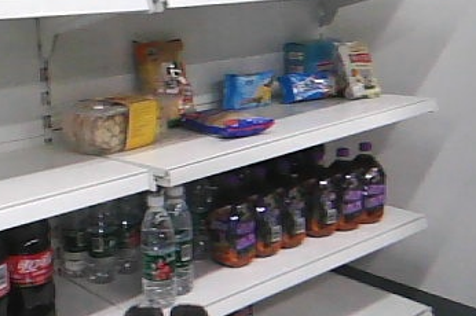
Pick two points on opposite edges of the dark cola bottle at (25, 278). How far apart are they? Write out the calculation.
Real size ~ 7.3 cm
Endpoints: (10, 279), (52, 277)
Apparent size = sqrt((52 - 10)**2 + (279 - 277)**2) = 42 px
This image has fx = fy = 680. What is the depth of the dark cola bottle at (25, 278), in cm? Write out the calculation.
Depth = focal length * real size / apparent size = 680 * 7.3 / 42 = 118.2 cm
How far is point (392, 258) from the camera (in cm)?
206.8
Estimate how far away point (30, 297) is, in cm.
118.8
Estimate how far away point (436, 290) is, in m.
1.981
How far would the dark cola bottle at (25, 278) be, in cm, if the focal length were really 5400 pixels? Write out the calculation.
Depth = focal length * real size / apparent size = 5400 * 7.3 / 42 = 938.6 cm
